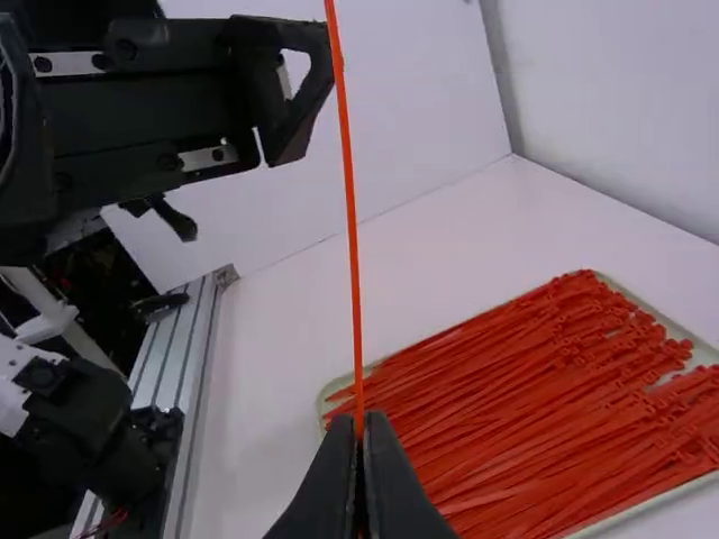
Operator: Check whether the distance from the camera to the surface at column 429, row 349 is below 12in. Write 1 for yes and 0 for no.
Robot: 0
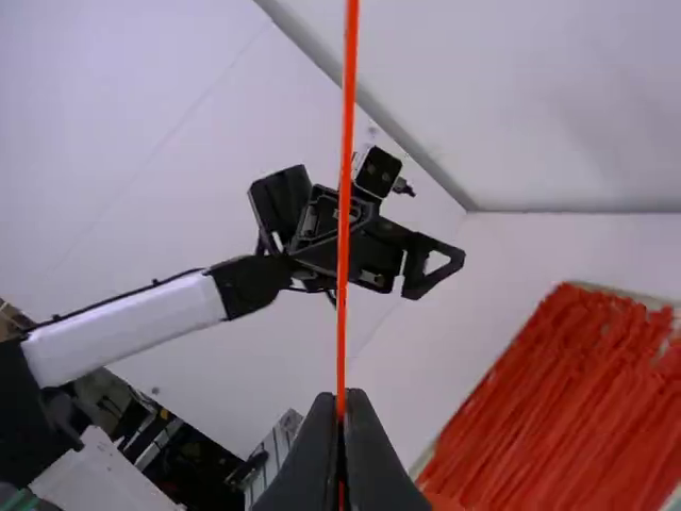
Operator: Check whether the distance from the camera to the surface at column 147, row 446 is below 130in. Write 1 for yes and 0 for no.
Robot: 1
